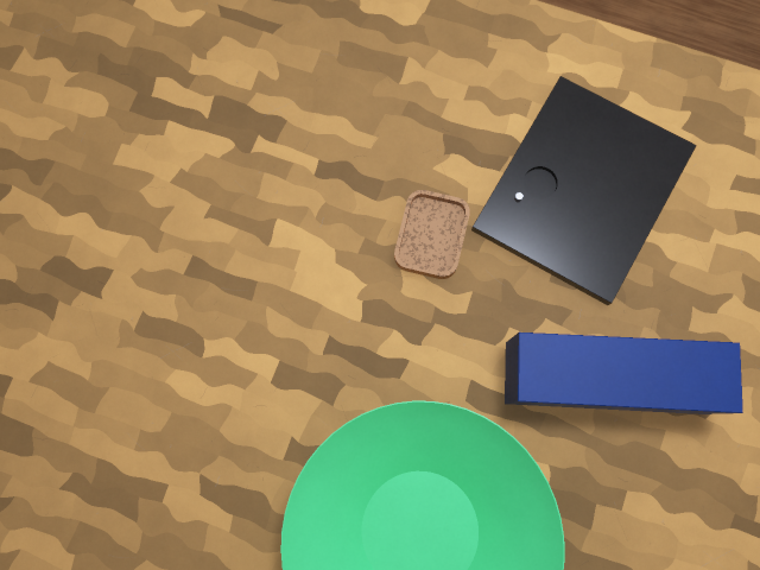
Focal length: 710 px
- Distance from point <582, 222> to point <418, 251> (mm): 175 millimeters
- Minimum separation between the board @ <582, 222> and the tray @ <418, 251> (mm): 6 millimeters
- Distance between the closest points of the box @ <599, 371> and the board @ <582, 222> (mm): 44 millimeters
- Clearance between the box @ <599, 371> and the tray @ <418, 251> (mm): 90 millimeters
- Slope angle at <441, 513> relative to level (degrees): 0°
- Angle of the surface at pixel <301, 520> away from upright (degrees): 39°
